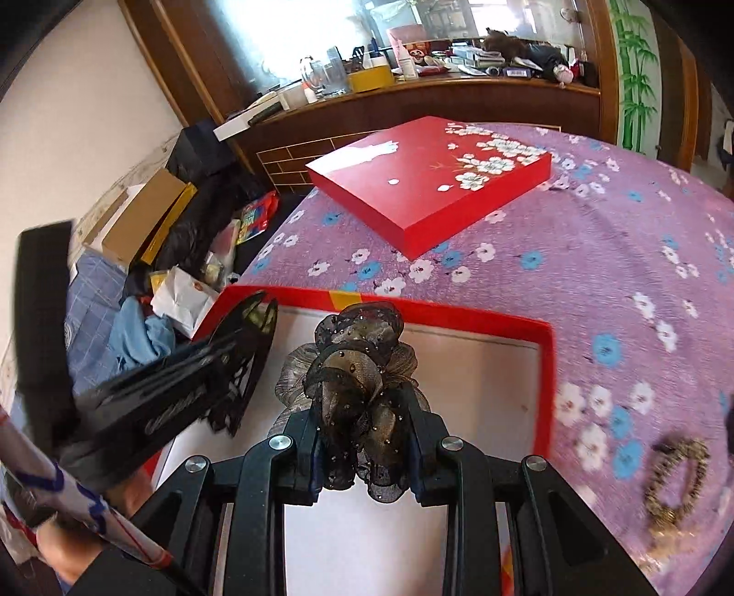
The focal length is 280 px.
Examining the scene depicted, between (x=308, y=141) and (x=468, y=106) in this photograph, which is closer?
(x=468, y=106)

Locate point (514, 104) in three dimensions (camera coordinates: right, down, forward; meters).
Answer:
(0.321, -0.446, 0.400)

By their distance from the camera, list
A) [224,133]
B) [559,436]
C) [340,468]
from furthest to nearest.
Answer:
[224,133] > [559,436] > [340,468]

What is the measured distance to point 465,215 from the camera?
236 millimetres

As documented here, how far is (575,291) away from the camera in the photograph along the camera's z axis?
0.173 metres

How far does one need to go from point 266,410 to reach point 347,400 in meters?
0.116

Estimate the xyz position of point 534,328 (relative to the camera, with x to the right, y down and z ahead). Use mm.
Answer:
(103, 7, 146)

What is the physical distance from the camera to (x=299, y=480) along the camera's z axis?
0.067 meters

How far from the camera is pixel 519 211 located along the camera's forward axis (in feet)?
0.793

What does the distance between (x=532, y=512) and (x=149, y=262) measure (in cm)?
100.8

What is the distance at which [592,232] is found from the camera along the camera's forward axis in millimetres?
198

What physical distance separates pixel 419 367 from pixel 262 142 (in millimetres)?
972

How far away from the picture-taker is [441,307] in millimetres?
168

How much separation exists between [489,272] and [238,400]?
0.690 feet

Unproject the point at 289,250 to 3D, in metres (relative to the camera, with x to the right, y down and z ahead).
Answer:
(-0.081, -0.074, 0.299)

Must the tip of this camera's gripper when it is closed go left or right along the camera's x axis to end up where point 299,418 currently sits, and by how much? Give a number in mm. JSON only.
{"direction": "left", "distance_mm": 23}

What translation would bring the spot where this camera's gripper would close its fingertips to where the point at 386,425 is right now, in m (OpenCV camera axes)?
(0.007, 0.001, -0.038)

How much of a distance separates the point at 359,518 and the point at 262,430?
3.55 inches

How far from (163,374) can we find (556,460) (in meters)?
0.211

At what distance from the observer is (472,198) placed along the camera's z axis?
22.7 cm

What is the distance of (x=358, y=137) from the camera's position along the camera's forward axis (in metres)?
0.628

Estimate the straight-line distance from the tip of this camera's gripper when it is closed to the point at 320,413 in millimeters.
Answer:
40

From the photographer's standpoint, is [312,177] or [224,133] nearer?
[312,177]

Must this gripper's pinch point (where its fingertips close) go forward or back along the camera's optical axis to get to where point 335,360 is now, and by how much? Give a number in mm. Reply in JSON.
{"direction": "back", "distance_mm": 21}

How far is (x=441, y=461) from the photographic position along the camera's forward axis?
72 mm

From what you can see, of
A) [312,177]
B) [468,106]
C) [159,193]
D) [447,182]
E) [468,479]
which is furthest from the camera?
[159,193]

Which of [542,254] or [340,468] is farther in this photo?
[542,254]
